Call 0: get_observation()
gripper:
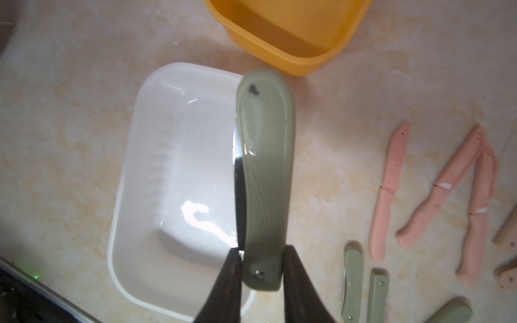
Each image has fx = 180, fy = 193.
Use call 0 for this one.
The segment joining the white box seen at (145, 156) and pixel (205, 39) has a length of 16.5 centimetres.
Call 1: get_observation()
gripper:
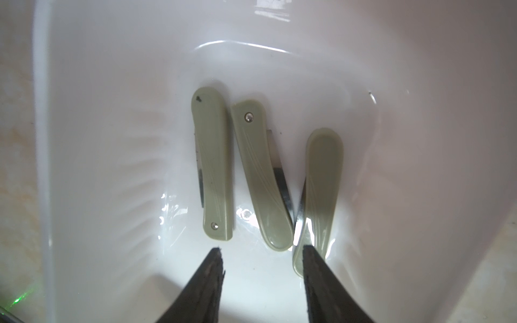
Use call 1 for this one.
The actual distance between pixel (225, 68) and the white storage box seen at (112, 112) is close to 6.7 centimetres.
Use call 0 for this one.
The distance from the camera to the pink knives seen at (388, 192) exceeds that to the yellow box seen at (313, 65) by 5.6 centimetres.
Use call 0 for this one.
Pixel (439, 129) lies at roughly 23.4 centimetres from the camera.
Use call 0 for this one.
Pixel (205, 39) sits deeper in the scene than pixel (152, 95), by 5.3 centimetres.
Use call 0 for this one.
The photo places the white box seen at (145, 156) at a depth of 21.1 centimetres.
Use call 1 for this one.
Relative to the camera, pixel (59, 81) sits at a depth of 7.1 centimetres.
